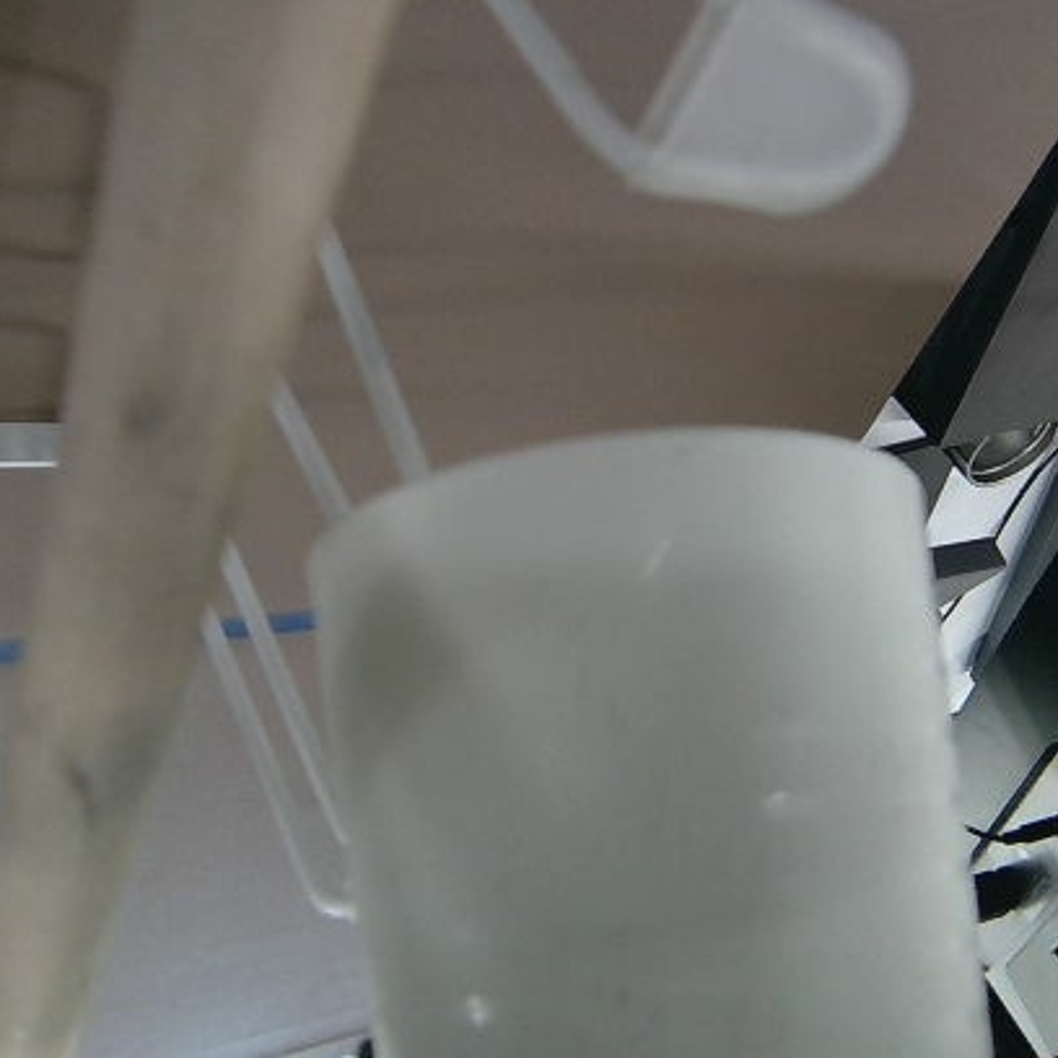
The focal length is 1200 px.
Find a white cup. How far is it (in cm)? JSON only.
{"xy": [636, 735], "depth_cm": 11.2}
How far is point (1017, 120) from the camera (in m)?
0.359
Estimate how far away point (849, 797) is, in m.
0.117
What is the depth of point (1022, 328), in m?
0.506
